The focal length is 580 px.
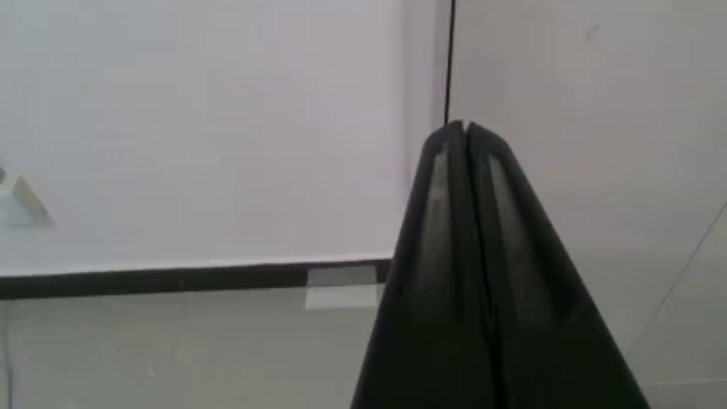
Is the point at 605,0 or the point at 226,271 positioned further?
the point at 226,271

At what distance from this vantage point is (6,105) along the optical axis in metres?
0.63

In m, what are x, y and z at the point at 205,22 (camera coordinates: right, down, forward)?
(-0.150, -0.173, 0.554)

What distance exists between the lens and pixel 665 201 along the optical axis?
15.54 inches

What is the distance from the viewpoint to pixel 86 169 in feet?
2.30

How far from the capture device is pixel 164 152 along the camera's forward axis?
0.68 meters

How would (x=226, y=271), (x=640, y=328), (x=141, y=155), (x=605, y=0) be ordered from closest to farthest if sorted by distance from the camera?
(x=605, y=0) < (x=640, y=328) < (x=141, y=155) < (x=226, y=271)

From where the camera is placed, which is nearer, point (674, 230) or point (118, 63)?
point (674, 230)

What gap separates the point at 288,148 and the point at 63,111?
237mm

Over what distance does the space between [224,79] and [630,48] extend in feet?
1.39

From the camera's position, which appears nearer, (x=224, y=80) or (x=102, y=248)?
(x=224, y=80)

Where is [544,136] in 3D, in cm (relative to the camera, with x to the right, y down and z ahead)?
(10.8, -4.1, 33.9)

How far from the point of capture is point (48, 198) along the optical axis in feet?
2.42

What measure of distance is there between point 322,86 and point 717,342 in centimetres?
50.2

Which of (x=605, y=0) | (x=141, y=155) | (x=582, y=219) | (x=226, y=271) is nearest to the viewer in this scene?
(x=605, y=0)

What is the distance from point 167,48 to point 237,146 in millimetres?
140

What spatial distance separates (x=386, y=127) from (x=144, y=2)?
0.27 metres

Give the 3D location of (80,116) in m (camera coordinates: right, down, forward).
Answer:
(-0.300, -0.095, 0.638)

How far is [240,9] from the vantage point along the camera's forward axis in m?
0.54

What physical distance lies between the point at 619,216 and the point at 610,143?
82mm

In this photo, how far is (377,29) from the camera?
0.56 m

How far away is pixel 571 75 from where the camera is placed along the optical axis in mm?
303

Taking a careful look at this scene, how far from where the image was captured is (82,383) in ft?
2.72
